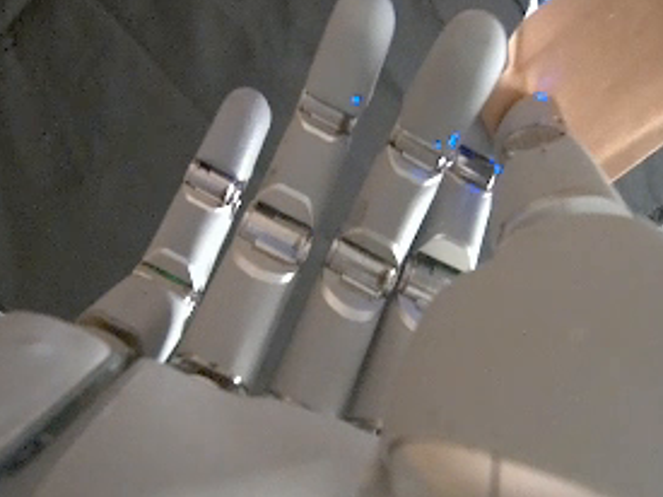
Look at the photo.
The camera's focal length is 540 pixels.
3D dist the spot at pixel [27, 220] to the spot at pixel [83, 30]	23.2 cm
depth order the spot at pixel [6, 92] vs the spot at pixel [133, 259] - farther	the spot at pixel [133, 259]
distance from camera to the spot at pixel [104, 172]	67.2 cm
camera depth of the spot at pixel [27, 220]	67.9 cm
the spot at pixel [83, 30] camera depth	60.5 cm
depth reading for the spot at pixel [49, 119]	63.5 cm
